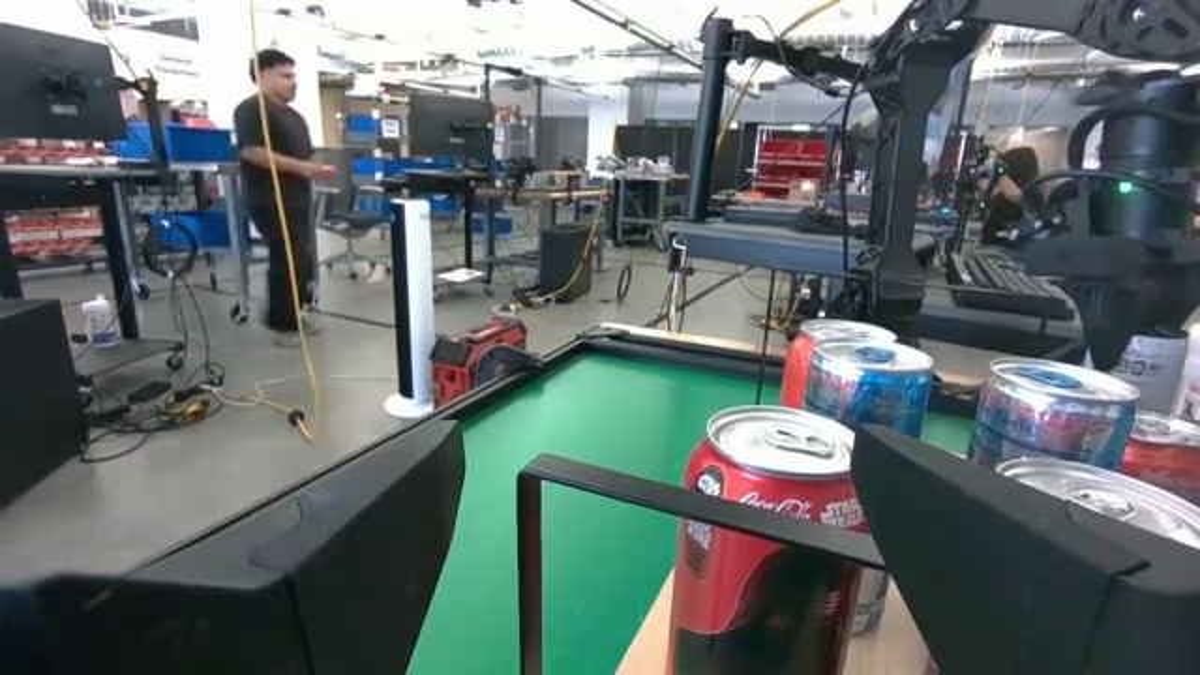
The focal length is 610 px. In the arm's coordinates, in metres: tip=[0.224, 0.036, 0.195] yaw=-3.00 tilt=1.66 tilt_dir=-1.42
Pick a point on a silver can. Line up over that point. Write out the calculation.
Silver can: at (1110, 494)
Spot straight below the gripper: below the picture
Offset right in the picture ≈ 0.144 m
Offset up in the picture ≈ 0.062 m
Picture right, in the arm's axes = (cos(yaw), sin(yaw)) = (cos(-3.00), sin(-3.00)) = (-0.990, -0.141)
Picture up, in the arm's axes = (-sin(yaw), cos(yaw)) = (0.141, -0.990)
Move = offset right × picture right + offset up × picture up = 0.144 × (-0.990, -0.141) + 0.062 × (0.141, -0.990) = (-0.134, -0.082) m
Target = tip + move = (0.224, 0.036) + (-0.134, -0.082) = (0.090, -0.046) m
Distance to move = √((-0.134)² + (-0.082)²) = 0.157 m
Lined up before the move (within 0.02 m)? 0.157 ≥ 0.02, so no
